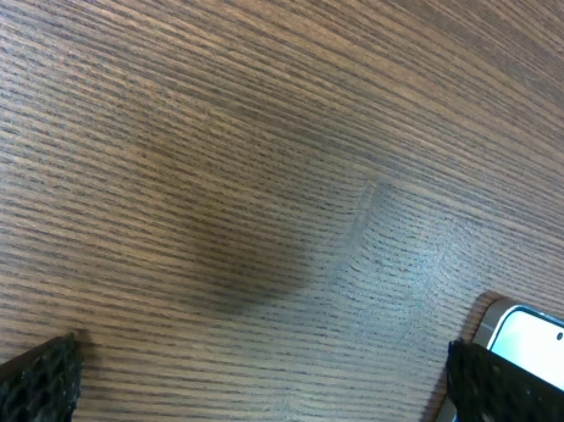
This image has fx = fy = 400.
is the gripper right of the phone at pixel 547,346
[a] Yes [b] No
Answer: b
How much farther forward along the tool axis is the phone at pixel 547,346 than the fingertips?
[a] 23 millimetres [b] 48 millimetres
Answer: b
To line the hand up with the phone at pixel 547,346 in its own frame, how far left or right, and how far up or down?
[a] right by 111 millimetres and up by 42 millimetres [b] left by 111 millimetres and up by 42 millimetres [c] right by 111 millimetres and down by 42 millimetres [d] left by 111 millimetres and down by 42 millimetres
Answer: c
